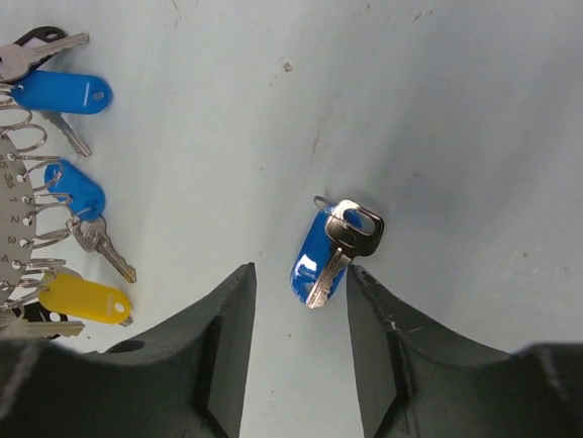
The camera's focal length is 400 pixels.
**Question:** Which is the far one, point x=219, y=171 or point x=408, y=52?
**Answer:** point x=219, y=171

**Question:** Need to know the nearer one: point x=397, y=155 or point x=79, y=70.
**Answer:** point x=397, y=155

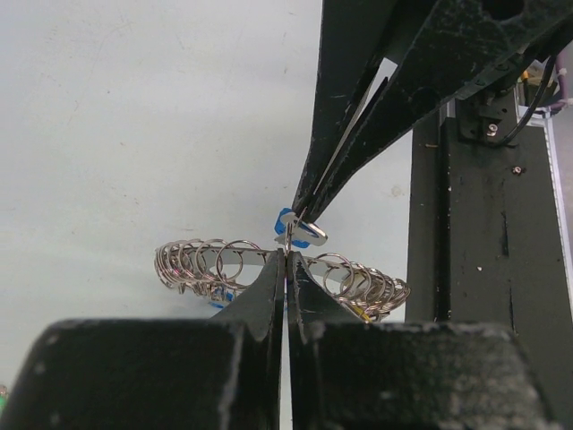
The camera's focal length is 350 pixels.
**Question:** Which is the far one, point x=296, y=219 or point x=258, y=39?
**Answer:** point x=258, y=39

**Question:** Need to know the nearer one: point x=467, y=64 or point x=382, y=94.
**Answer:** point x=467, y=64

